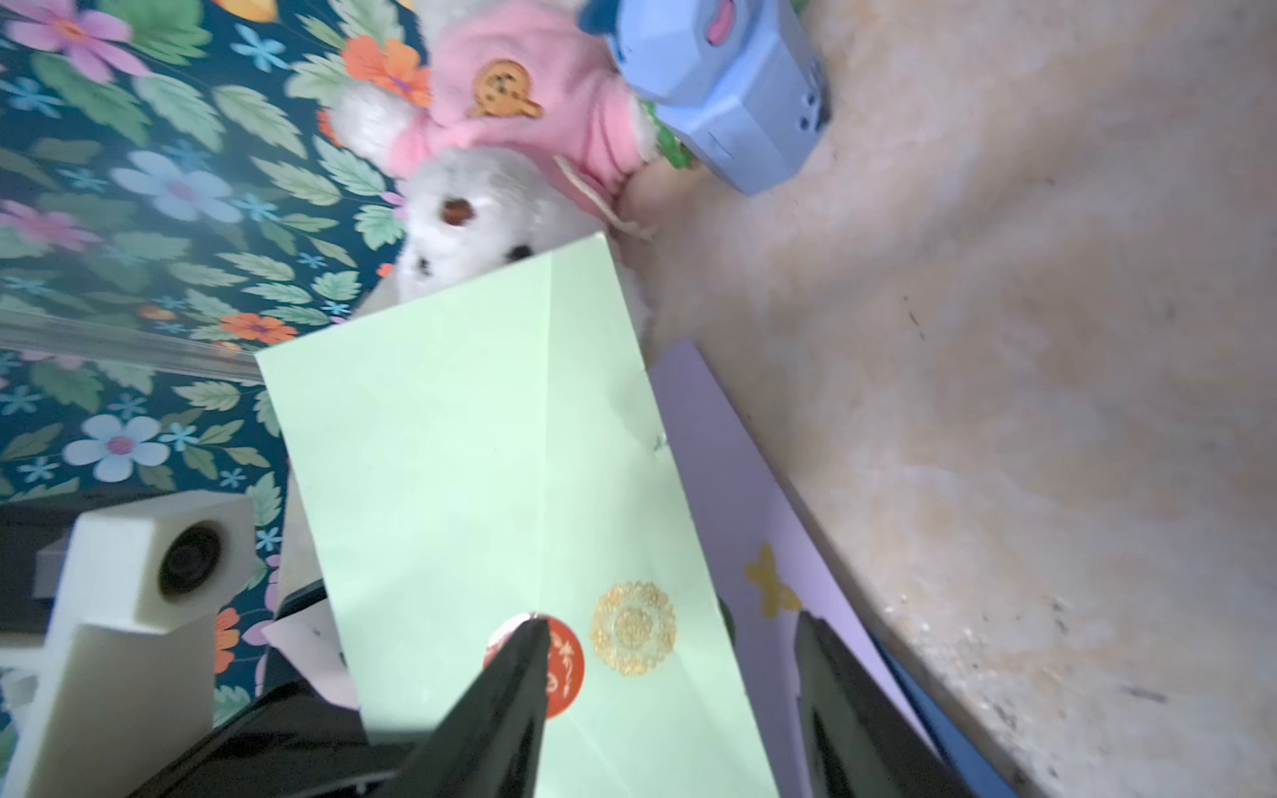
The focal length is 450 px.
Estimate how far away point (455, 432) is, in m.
0.128
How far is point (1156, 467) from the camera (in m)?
0.120
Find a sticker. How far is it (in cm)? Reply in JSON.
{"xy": [636, 624], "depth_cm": 12.6}
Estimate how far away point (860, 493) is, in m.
0.167
